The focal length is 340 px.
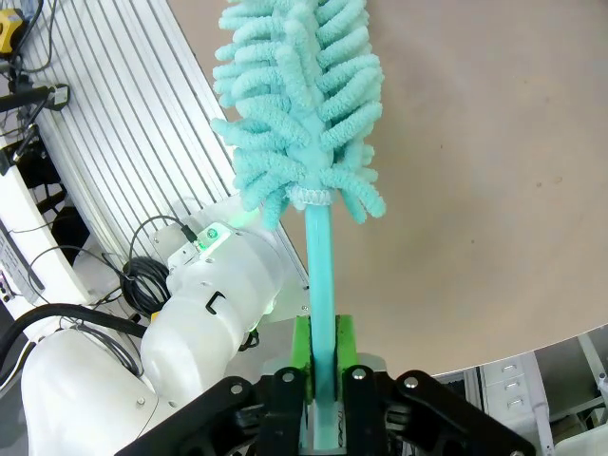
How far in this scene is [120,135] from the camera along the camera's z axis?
524 mm

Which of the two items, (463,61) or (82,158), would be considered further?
(82,158)

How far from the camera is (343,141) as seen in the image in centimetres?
11.2

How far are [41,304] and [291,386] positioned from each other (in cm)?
87.6

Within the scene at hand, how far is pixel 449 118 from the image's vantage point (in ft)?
0.88

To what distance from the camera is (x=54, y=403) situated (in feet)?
0.68

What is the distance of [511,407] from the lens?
1.06m

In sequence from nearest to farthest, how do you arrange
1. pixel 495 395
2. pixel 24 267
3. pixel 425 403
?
pixel 425 403 < pixel 24 267 < pixel 495 395

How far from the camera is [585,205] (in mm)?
262

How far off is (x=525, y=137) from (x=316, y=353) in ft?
0.89

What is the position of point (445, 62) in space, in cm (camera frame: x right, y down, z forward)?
(12.1, -14.8, 24.8)

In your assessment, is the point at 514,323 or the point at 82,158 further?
the point at 82,158

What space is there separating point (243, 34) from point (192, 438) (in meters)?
0.13

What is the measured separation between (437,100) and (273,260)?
34.9 centimetres

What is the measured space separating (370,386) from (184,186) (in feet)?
1.66

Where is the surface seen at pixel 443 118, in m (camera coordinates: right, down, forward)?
(0.123, -0.103, 0.271)

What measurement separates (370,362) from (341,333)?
15 mm

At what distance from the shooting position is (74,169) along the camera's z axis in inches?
23.01

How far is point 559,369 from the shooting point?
1.34 metres

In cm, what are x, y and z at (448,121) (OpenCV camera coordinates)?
(12.8, -10.1, 27.1)

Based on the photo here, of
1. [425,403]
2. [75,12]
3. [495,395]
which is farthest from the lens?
[495,395]

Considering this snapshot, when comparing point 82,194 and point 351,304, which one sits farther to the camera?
point 82,194

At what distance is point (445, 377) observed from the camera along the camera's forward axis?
1311 mm
